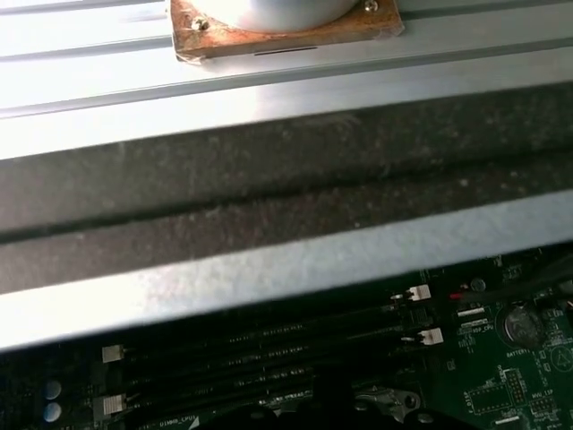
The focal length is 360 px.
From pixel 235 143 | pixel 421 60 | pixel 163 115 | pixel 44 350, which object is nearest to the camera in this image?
pixel 235 143

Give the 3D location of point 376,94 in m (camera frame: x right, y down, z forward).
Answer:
(0.061, -0.085, 0.240)

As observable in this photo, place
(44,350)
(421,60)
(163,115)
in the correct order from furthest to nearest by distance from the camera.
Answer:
(421,60)
(163,115)
(44,350)

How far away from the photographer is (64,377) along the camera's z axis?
16.3 cm

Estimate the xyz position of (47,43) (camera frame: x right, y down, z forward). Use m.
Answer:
(-0.161, -0.118, 0.235)

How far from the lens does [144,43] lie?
0.785ft

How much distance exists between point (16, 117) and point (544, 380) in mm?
335

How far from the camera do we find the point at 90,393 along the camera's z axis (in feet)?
0.531

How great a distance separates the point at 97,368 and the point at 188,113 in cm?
15.4

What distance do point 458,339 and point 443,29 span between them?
8.55 inches

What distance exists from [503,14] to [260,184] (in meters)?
0.321

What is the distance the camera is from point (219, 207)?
3.6cm

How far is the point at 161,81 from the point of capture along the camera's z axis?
0.761 feet

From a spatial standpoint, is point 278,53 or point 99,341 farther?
point 278,53

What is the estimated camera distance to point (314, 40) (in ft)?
0.795

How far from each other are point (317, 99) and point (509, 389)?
0.648 ft

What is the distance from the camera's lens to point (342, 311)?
17.7 cm

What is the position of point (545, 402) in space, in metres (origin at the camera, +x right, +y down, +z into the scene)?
(0.128, 0.091, 0.174)

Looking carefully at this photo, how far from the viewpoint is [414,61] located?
0.248 metres

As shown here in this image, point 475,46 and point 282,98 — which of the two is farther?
point 475,46

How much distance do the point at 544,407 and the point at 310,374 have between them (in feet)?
0.387

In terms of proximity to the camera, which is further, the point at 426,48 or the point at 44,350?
the point at 426,48

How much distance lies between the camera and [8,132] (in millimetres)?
216
